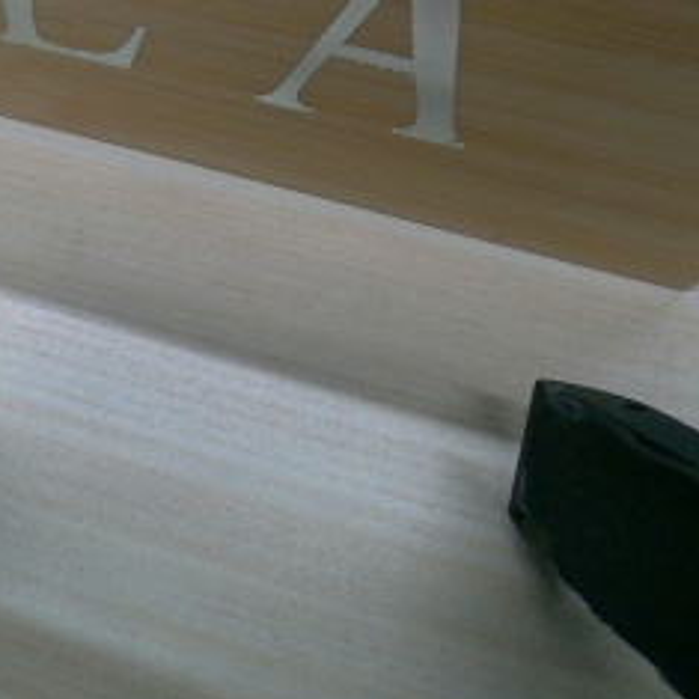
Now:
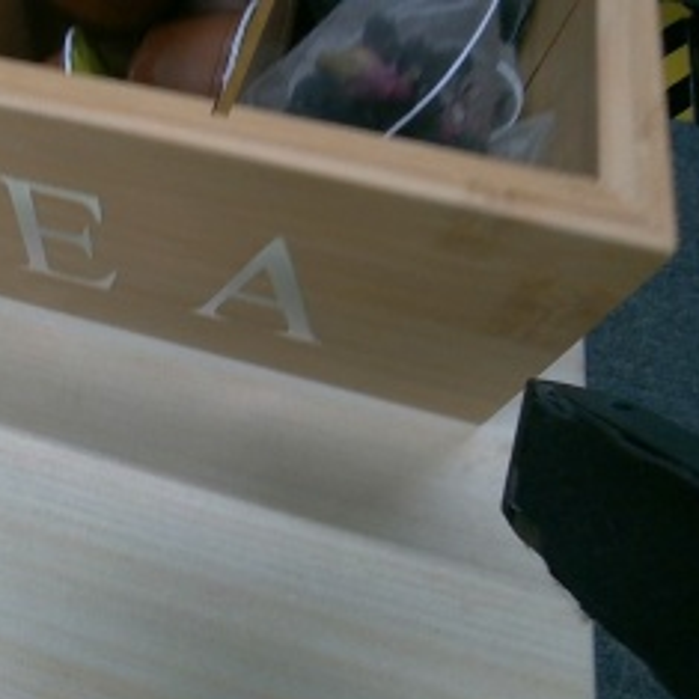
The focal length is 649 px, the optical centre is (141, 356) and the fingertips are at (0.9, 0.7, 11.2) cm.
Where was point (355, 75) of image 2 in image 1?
out of view
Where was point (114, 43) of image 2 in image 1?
out of view
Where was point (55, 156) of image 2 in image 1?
out of view
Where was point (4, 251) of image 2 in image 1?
out of view
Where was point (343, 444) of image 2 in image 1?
[481, 313]
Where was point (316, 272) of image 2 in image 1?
out of view
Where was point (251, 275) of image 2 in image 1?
[370, 7]
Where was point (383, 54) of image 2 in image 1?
out of view
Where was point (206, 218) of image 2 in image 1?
out of view
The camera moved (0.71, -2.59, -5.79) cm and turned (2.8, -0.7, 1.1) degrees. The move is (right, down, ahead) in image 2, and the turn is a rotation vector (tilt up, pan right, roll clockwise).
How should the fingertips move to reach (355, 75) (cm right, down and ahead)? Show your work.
Match in image 1: out of view, so can't triangulate
Estimated depth ~ 12.8 cm
Right of the camera = (x - centre x) * depth / focal length = (355 - 141) * 12.8 / 649 = 4.2 cm
Down from the camera = (y - centre y) * depth / focal length = (75 - 356) * 12.8 / 649 = -5.5 cm
From the fingertips = (right, down, depth) - fingertips = (4.2, -5.5, 12.8) - (0.9, 0.7, 11.2) = (3.3, -6.2, 1.6) cm
Would closing now pinch that exact spot? no
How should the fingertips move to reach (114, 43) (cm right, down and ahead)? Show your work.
Match in image 1: out of view, so can't triangulate
Estimated depth ~ 17.2 cm
Right of the camera = (x - centre x) * depth / focal length = (114 - 141) * 17.2 / 649 = -0.7 cm
Down from the camera = (y - centre y) * depth / focal length = (43 - 356) * 17.2 / 649 = -8.3 cm
From the fingertips = (right, down, depth) - fingertips = (-0.7, -8.3, 17.2) - (0.9, 0.7, 11.2) = (-1.6, -9.0, 6.0) cm
Would closing now pinch that exact spot? no
